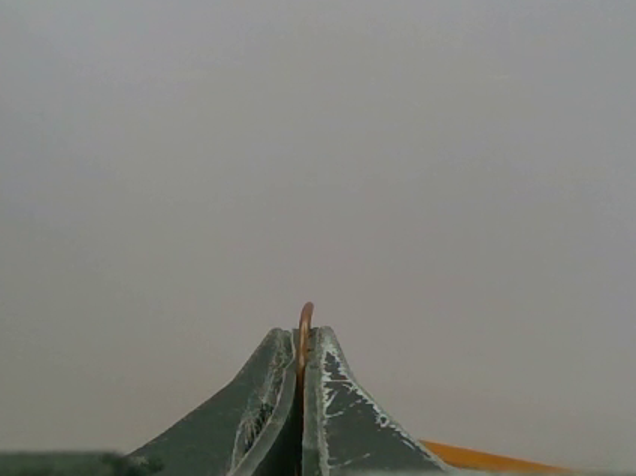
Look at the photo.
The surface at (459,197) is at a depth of 61.2 cm.
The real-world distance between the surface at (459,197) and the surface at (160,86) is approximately 29.2 cm.
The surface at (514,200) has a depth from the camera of 61.6 cm.
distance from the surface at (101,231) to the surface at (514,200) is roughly 39.5 cm
